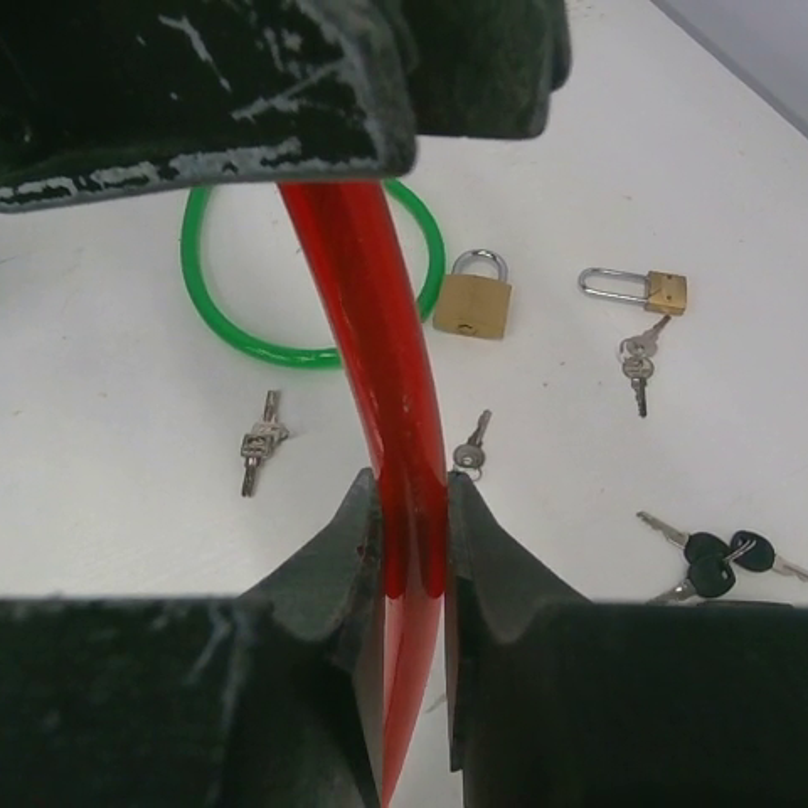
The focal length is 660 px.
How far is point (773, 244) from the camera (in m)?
0.485
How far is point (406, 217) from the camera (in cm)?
49.7
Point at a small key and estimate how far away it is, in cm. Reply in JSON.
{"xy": [761, 559], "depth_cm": 36.3}
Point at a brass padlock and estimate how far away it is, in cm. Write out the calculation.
Pixel: (473, 303)
Edges: (442, 286), (509, 298)
Span in pixels = sqrt((509 - 442)^2 + (298 - 286)^2) = 68 px
Physical span ≈ 4.5 cm
Distance from the camera = focal length * physical span / span in pixels = 660 * 4.5 / 68 = 43.7 cm
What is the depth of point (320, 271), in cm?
8.6
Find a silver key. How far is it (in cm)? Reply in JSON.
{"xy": [266, 433], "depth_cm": 40.2}
